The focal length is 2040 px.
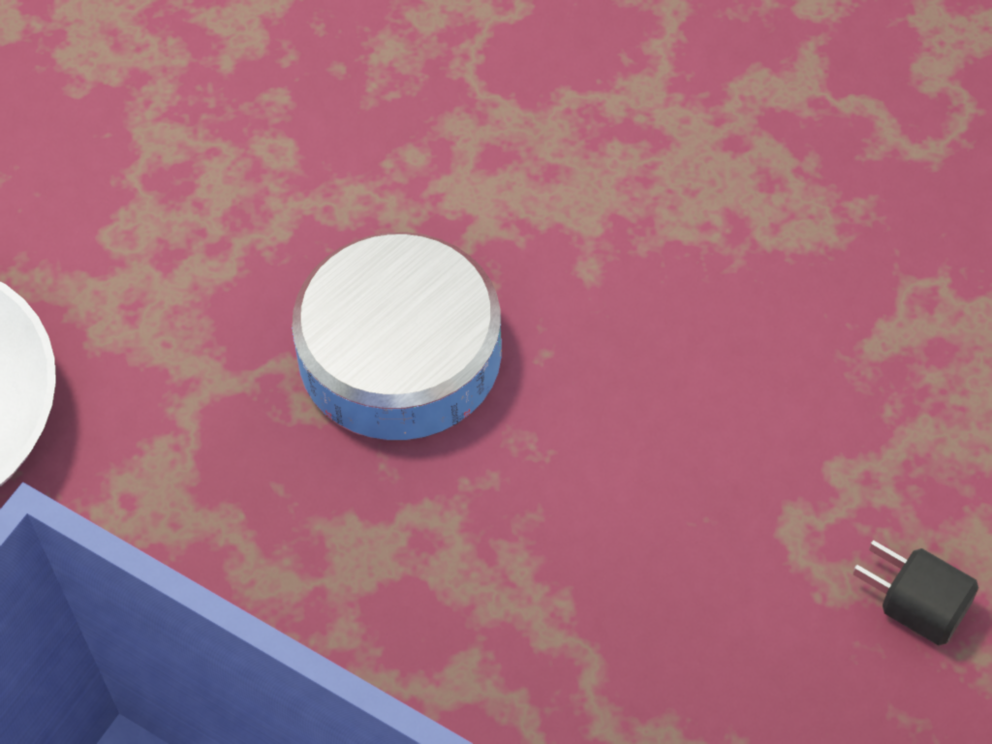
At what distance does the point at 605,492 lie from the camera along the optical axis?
0.82 metres

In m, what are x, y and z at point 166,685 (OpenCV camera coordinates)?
(-0.113, 0.108, 0.702)

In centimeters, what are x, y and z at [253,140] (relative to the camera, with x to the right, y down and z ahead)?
(-10.9, -10.4, 91.8)

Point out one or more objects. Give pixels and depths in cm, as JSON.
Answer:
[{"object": "can", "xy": [397, 335], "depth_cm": 82.3}]

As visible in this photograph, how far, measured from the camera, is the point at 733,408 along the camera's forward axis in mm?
844

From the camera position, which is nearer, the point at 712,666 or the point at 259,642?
the point at 259,642

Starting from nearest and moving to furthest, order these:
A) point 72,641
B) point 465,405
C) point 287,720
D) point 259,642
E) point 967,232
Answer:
point 259,642, point 287,720, point 72,641, point 465,405, point 967,232

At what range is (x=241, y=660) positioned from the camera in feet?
2.06

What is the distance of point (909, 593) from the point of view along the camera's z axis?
0.78 metres

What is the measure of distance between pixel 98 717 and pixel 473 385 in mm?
196

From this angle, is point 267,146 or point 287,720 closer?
point 287,720

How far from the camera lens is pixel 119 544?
0.63 meters

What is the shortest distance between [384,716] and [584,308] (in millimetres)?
310

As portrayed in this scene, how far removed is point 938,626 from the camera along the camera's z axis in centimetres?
77.2

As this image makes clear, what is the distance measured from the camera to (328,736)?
640 mm

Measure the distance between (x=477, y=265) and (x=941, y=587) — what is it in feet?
0.74

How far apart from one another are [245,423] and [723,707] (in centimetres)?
22.7

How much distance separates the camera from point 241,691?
655 millimetres
